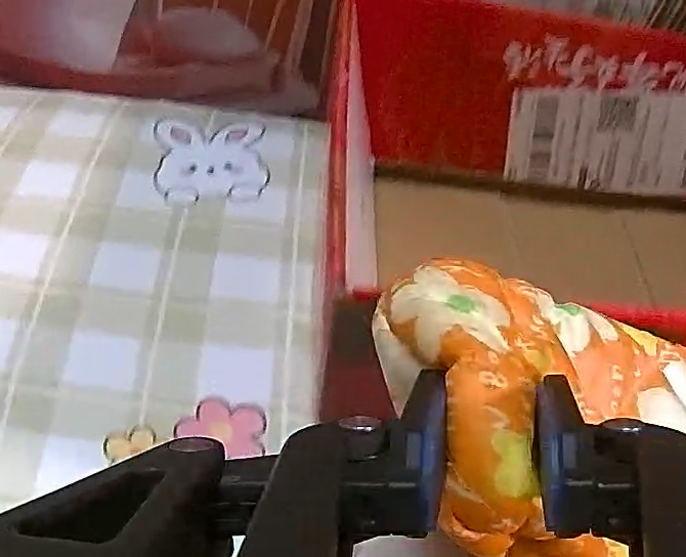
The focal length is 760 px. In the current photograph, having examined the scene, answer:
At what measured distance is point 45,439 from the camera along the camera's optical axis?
31.2 centimetres

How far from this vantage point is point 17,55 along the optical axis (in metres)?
0.56

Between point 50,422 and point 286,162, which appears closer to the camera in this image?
point 50,422

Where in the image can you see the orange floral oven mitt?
(667, 388)

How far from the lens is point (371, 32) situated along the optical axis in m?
0.39

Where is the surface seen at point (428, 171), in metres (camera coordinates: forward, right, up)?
(0.450, 0.050, 0.063)

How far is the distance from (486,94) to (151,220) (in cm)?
19.9

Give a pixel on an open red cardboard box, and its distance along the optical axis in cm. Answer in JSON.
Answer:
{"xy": [605, 91], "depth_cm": 40.9}

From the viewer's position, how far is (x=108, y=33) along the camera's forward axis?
0.54m

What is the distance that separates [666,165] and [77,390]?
1.176 ft

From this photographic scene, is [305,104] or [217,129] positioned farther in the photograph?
[305,104]

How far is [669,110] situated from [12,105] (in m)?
0.43

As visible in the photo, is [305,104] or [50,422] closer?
[50,422]

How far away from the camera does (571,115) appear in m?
0.42

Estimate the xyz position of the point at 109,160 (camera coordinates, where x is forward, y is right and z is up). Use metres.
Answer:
(0.450, -0.144, 0.068)

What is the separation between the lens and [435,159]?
444 millimetres

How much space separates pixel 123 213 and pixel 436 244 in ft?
0.57

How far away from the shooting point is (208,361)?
0.35 meters

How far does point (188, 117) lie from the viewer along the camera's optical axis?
0.50m
